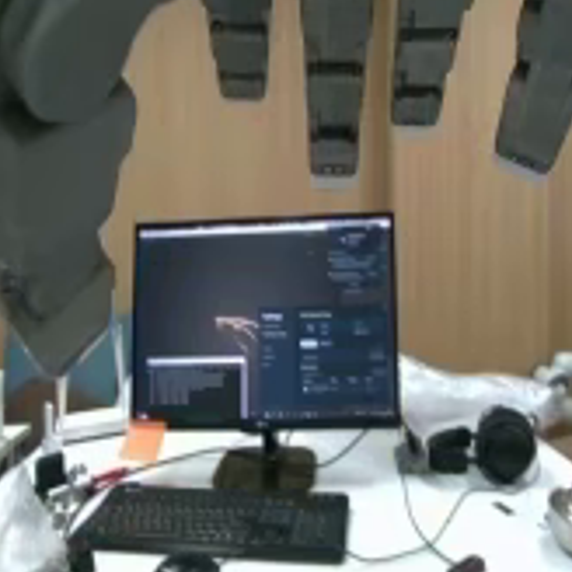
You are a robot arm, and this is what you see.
Relative to the camera, the lit monitor at (x=270, y=312) sits at a depth of 0.995 metres.
Measured point to point, the black keyboard at (x=217, y=521) and the lit monitor at (x=270, y=312) are 0.321 metres apart.
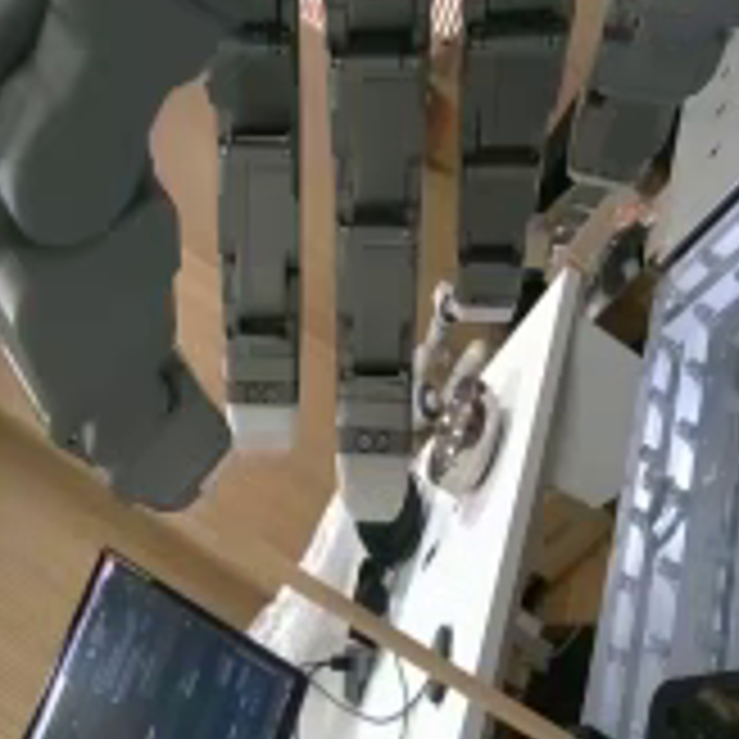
Relative to the camera, point (x=224, y=664) sits at a depth of 0.837 metres.
Measured point to point, point (x=70, y=473) and point (x=129, y=714) are 2.049 metres apart.
